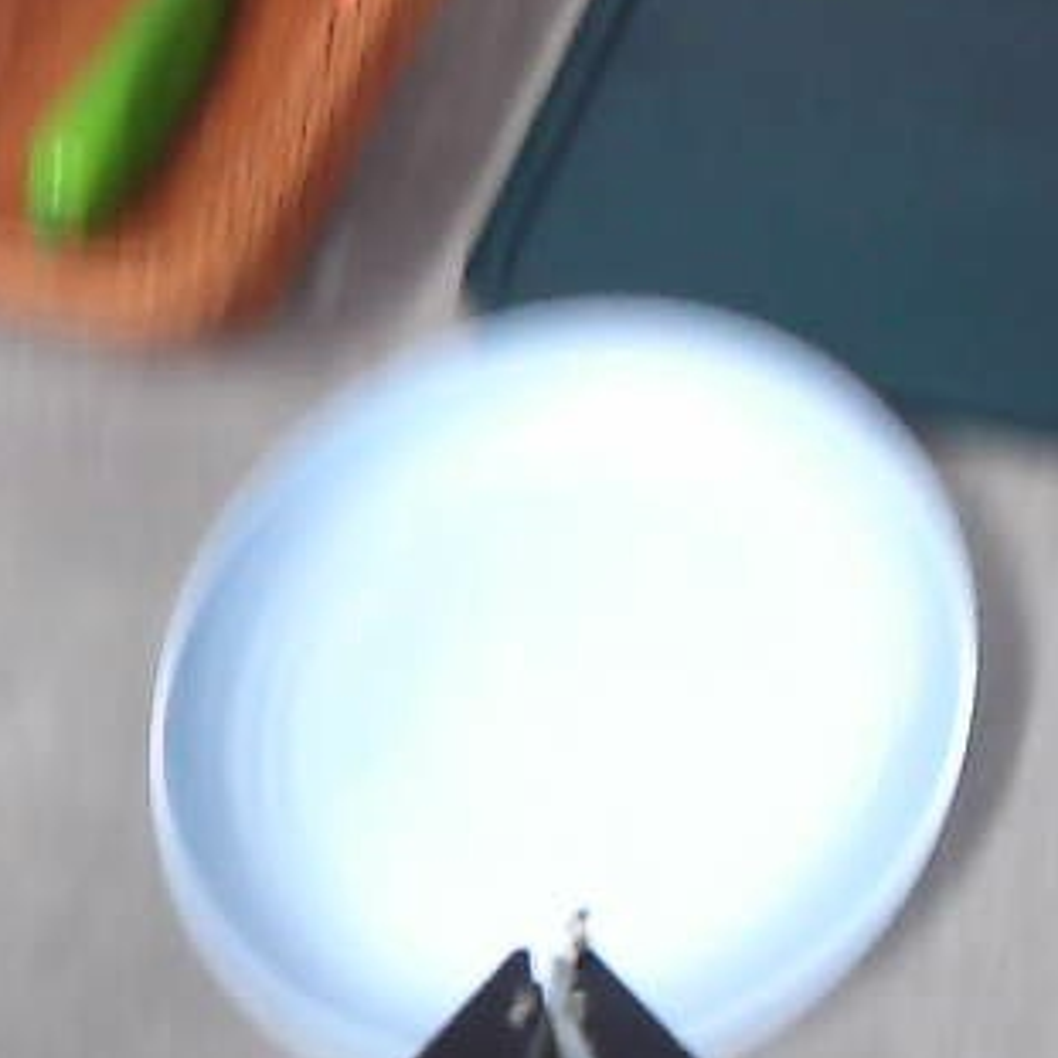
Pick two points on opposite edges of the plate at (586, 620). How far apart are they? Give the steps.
Real size ≈ 20.4 cm
Edges: (153, 715), (974, 658)
Apparent size = √((974 − 153)² + (715 − 658)²) = 823 px
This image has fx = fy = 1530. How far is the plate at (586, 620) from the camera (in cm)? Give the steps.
Depth = focal length × real size / apparent size = 1530 × 20.4 / 823 = 37.9 cm
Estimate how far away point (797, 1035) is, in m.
0.33
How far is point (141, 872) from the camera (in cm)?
39.7
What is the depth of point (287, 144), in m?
0.40
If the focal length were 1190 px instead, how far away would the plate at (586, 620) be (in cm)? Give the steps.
Depth = focal length × real size / apparent size = 1190 × 20.4 / 823 = 29.5 cm
